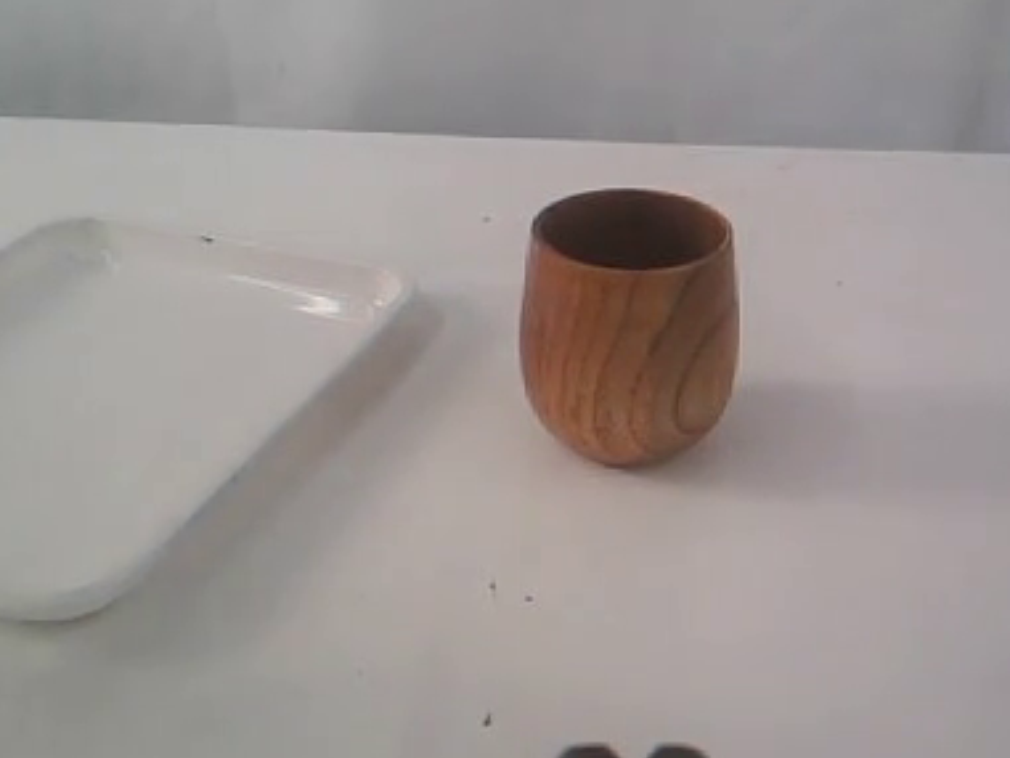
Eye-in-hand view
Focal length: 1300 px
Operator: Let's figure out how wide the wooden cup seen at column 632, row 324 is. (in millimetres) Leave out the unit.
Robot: 73
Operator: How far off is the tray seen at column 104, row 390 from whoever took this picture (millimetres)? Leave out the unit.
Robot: 494
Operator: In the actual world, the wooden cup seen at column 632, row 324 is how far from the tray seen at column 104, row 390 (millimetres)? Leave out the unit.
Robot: 212
